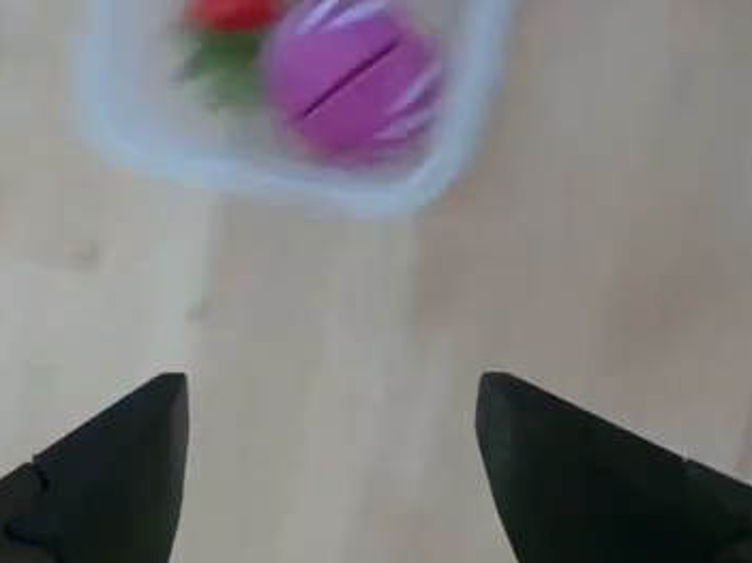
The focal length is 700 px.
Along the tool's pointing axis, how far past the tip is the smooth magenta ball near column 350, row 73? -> 0.107 m
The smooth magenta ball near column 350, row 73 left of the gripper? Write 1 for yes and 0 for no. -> 0
